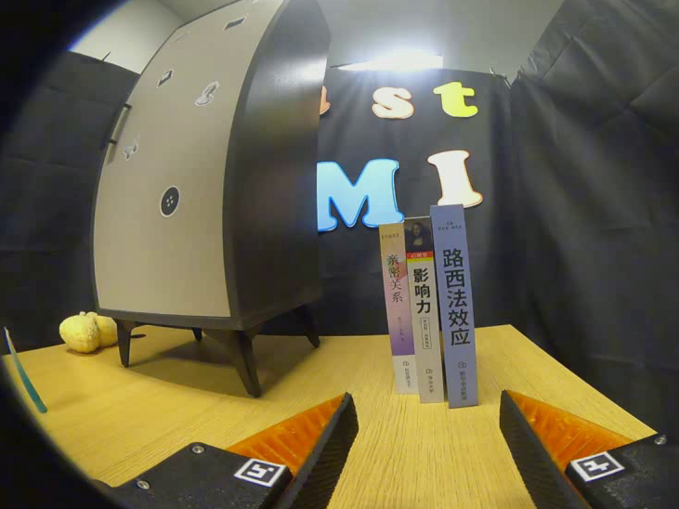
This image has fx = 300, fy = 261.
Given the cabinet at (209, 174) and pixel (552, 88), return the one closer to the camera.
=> The cabinet at (209, 174)
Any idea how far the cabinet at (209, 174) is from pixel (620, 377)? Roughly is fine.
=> 94cm
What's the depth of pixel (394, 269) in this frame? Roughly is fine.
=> 34cm
